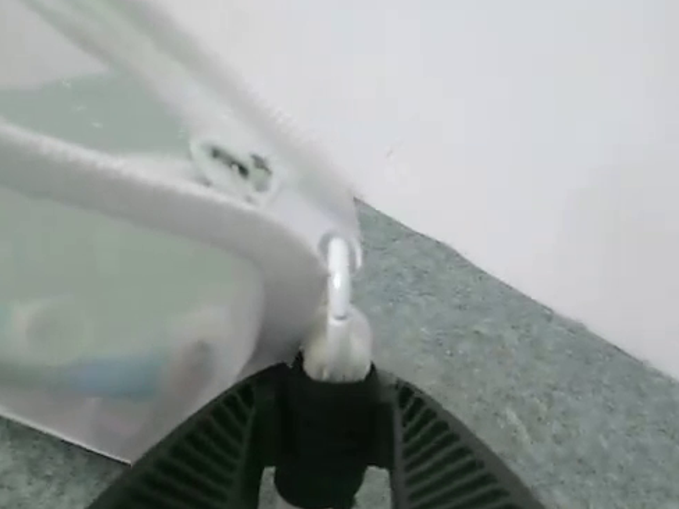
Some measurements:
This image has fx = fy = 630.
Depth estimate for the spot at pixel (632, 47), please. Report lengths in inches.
13.9 in

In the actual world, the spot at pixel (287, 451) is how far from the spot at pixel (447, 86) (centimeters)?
35.5 cm

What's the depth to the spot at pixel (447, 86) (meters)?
0.430 m

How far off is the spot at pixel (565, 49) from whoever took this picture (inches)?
14.7 in

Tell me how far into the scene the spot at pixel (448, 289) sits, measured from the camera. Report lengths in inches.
15.7 in

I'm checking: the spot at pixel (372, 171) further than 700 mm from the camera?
No

